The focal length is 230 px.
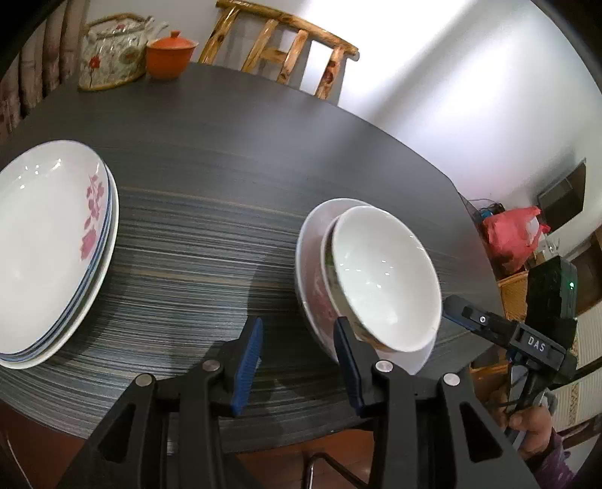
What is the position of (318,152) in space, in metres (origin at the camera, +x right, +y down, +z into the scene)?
(0.032, -0.157, 0.314)

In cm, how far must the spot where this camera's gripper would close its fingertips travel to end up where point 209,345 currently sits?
6.7

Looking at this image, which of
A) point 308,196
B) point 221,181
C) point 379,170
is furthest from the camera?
point 379,170

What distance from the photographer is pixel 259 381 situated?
148 millimetres

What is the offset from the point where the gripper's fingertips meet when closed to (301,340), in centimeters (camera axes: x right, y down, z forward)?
(0.4, 3.0, 4.8)

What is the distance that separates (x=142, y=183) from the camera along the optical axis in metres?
0.170

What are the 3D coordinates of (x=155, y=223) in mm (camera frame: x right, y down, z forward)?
(-116, -30, 163)

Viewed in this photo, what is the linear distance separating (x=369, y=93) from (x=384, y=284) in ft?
2.366

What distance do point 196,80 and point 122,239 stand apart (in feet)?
1.083

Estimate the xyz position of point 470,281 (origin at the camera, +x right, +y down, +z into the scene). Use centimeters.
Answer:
(37.6, 4.8, 39.5)

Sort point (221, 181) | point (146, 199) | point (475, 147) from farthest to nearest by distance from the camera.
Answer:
point (475, 147) → point (221, 181) → point (146, 199)

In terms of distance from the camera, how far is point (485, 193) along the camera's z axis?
0.917 m

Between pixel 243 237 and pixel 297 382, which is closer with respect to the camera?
pixel 297 382

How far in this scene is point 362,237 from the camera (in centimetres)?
16.6

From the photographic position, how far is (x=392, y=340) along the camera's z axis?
0.422 feet

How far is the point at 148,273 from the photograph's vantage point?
0.145 metres

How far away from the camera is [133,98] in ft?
0.674

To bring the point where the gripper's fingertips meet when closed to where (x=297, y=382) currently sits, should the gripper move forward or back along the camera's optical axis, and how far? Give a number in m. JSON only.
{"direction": "forward", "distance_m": 0.030}

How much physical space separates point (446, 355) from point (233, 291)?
29.7 cm

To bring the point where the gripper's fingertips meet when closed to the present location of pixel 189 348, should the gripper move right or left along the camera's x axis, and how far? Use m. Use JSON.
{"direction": "left", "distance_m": 0.073}

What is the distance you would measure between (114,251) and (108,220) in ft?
0.129

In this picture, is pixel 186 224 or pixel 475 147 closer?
pixel 186 224

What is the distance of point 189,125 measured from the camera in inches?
8.93

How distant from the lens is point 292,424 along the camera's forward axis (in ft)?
0.465

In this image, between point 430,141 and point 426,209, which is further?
point 430,141

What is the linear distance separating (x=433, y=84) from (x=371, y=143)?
444 mm

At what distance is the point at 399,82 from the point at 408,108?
0.372 ft
